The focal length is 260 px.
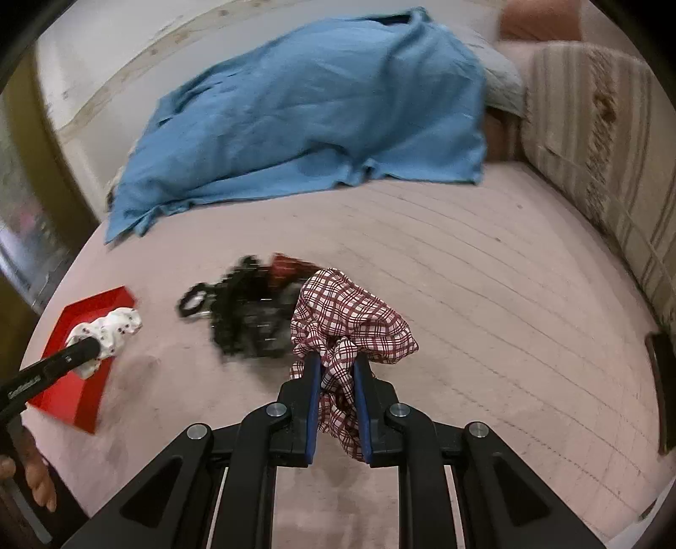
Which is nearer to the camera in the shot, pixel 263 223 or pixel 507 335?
pixel 507 335

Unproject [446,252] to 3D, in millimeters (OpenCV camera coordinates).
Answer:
(135, -46, 287)

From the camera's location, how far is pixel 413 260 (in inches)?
11.40

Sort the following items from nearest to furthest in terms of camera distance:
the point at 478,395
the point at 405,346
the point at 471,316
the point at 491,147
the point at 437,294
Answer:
the point at 405,346, the point at 478,395, the point at 471,316, the point at 437,294, the point at 491,147

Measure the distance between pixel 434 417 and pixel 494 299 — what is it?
0.138 metres

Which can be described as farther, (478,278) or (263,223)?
(263,223)

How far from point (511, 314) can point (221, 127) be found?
589mm

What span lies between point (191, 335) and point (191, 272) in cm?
12.4

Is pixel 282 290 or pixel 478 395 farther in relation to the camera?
pixel 282 290

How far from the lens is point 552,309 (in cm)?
20.3

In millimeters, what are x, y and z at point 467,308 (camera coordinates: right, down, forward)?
(132, 17, 232)

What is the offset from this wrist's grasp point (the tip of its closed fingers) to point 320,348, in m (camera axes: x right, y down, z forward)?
(-0.008, -0.008, -0.003)

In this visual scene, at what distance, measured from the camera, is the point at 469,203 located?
13.70 inches

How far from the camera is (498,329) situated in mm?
208

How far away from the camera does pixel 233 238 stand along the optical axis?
0.391 metres

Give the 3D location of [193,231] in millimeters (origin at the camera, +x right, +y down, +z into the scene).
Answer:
(-271, -116, 440)

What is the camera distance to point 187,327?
0.282m

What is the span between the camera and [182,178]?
0.488m

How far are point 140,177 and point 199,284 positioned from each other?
48.3 cm

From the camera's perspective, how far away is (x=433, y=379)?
0.195 m

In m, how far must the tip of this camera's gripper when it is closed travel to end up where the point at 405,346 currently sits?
0.039

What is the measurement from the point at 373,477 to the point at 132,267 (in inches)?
21.36

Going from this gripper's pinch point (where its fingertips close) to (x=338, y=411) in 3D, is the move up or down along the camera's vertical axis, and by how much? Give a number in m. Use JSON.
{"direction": "down", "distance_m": 0.020}

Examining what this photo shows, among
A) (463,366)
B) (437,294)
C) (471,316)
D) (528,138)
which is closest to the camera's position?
(463,366)

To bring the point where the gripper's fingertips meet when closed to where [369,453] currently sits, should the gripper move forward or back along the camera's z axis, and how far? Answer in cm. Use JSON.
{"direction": "back", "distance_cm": 6.5}

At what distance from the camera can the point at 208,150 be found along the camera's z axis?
0.451 metres

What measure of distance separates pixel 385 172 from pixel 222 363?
414 millimetres
